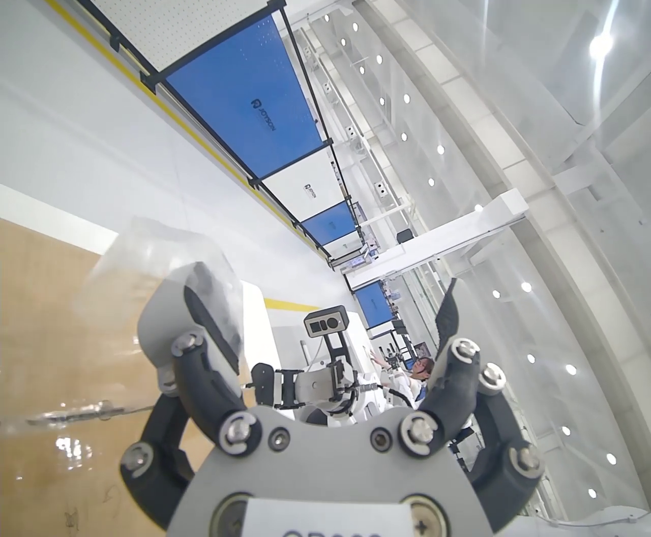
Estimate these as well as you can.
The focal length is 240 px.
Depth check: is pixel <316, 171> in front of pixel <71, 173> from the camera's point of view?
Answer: no
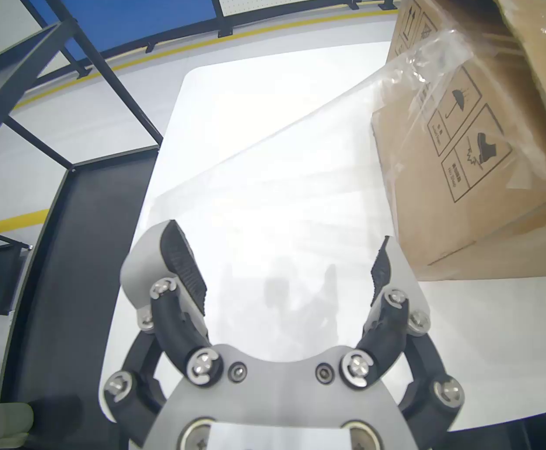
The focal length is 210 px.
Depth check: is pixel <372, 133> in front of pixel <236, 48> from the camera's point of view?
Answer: yes
